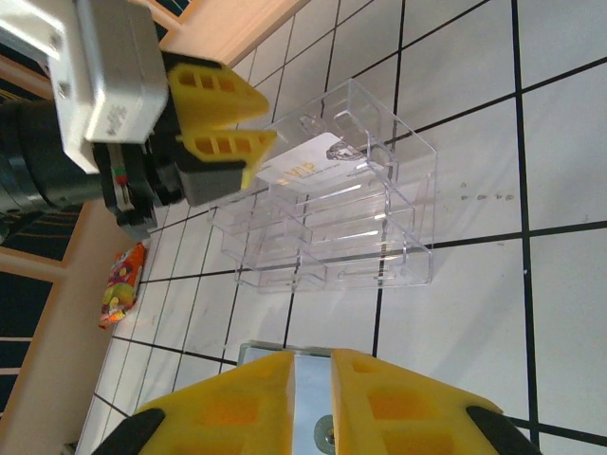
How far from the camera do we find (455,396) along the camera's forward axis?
0.214ft

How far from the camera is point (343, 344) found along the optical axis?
0.285m

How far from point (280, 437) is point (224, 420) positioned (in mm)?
16

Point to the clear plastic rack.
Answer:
[332, 204]

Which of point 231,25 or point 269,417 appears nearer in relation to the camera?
point 269,417

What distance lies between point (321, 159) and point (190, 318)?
0.324 metres

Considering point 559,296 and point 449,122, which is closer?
point 559,296

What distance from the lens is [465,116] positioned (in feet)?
0.891

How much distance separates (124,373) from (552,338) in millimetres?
600

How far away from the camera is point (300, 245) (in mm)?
364

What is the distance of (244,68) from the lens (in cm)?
64.5

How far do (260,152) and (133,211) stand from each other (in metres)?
0.077

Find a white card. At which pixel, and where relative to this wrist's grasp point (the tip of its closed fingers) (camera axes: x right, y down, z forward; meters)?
(308, 166), offset (0.002, -0.081, 0.174)

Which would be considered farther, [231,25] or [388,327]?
[231,25]

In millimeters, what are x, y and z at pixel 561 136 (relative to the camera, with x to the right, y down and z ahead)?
(151, -56, 217)

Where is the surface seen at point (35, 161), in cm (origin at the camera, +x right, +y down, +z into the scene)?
(-13.4, -3.5, 18.6)

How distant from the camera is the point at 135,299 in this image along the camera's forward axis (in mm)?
654

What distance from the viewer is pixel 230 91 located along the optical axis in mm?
226

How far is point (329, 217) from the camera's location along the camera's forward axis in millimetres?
346
